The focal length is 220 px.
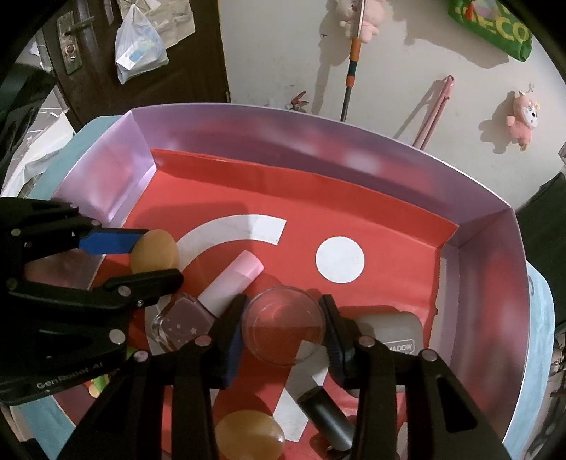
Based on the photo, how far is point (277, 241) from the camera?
14.6cm

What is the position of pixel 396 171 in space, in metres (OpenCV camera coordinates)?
(0.068, -0.045, 0.113)

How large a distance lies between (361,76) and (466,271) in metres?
0.932

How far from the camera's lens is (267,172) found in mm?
142

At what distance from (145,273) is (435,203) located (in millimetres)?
185

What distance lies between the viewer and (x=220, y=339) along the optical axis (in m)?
0.080

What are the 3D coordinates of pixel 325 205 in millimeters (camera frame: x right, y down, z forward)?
(29, -28, 149)

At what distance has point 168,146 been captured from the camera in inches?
6.25

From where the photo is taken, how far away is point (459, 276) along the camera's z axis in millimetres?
130

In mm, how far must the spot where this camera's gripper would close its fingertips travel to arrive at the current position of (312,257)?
35

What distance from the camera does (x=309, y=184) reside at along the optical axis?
0.140 meters

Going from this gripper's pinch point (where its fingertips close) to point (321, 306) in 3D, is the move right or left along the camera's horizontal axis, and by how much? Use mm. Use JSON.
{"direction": "right", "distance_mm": 18}

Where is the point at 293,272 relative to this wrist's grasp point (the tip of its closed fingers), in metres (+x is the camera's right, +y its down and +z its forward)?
(0.005, -0.020, 0.008)

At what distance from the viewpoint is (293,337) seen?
3.65 inches

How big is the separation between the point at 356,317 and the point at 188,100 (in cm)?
112.5

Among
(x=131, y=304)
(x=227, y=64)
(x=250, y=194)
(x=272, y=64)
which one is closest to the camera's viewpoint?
(x=131, y=304)

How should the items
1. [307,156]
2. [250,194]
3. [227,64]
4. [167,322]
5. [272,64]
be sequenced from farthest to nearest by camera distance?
[227,64] > [272,64] > [250,194] > [307,156] > [167,322]

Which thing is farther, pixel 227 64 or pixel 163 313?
pixel 227 64

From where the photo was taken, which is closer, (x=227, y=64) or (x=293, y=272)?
(x=293, y=272)

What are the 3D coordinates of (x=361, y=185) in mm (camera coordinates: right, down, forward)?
(52, -40, 133)

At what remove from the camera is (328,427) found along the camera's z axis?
0.081 meters

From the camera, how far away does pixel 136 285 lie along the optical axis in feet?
0.310

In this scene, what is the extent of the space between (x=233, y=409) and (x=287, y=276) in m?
0.092

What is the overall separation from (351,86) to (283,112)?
0.771m

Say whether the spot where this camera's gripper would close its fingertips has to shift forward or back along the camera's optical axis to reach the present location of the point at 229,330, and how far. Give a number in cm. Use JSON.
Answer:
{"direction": "back", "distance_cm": 4.3}

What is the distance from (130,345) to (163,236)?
8.3 cm

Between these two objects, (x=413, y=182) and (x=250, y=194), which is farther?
(x=250, y=194)
